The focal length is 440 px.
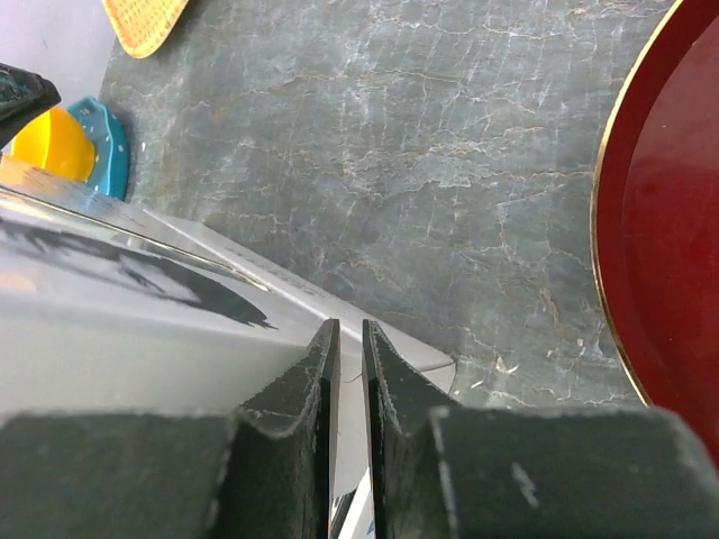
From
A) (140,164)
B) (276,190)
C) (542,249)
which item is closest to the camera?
(542,249)

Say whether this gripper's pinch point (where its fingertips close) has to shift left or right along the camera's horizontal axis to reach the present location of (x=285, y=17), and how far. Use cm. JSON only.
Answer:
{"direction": "left", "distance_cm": 5.8}

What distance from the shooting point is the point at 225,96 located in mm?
401

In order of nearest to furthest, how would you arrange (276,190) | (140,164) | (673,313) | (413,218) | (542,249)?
(673,313) < (542,249) < (413,218) < (276,190) < (140,164)

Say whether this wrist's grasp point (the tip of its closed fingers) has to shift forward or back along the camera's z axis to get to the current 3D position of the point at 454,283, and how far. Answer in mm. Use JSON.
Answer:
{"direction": "forward", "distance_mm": 109}

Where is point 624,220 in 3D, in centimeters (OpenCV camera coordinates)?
(12.6, -2.4, 20.5)

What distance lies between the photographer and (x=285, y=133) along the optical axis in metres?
0.351

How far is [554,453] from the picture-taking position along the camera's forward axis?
0.033 m

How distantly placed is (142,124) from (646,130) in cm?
47.9

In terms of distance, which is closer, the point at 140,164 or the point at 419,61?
the point at 419,61

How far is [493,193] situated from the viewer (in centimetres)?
25.0

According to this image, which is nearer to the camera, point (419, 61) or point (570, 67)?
point (570, 67)

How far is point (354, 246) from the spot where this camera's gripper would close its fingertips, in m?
0.158

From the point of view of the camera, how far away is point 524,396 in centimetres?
23.0

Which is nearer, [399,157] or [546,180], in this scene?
[546,180]

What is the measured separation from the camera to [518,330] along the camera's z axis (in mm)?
235

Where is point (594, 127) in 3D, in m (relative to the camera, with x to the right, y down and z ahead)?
(0.121, -0.073, 0.222)

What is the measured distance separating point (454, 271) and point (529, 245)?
0.045m

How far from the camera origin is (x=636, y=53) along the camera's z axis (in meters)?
0.214

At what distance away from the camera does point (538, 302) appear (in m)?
0.230

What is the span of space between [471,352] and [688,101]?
0.519 ft

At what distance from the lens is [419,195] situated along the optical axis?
10.90 inches

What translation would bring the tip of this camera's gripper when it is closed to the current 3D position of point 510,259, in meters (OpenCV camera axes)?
(0.086, -0.027, 0.092)

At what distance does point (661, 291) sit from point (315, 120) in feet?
0.823

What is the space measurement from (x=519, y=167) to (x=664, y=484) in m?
0.233

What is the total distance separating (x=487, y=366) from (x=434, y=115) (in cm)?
15.6

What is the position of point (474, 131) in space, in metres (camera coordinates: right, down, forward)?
(0.069, -0.082, 0.259)
